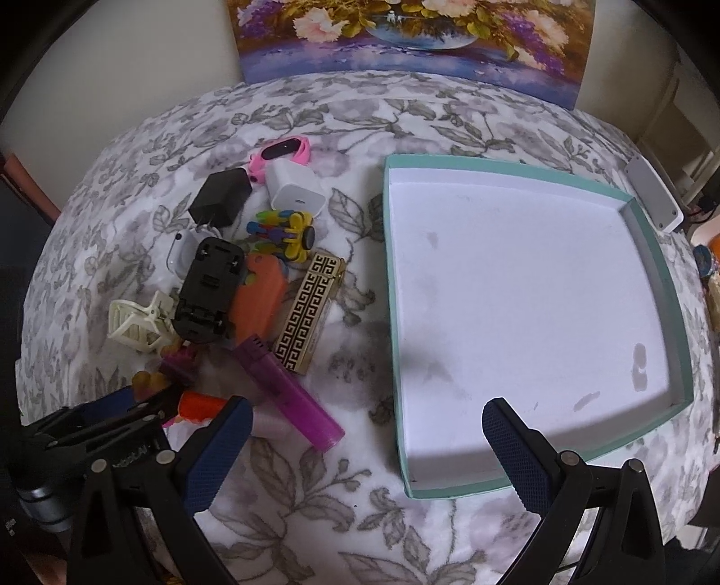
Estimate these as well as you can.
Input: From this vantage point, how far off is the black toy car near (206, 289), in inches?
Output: 6.1 inches
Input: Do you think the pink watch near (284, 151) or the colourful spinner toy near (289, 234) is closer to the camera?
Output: The colourful spinner toy
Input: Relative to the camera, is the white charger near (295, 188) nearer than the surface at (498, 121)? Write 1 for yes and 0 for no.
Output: 1
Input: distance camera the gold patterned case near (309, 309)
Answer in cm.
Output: 16.7 centimeters
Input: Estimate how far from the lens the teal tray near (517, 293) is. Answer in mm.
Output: 175 millimeters
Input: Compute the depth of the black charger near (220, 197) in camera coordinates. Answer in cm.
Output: 18.5 centimeters
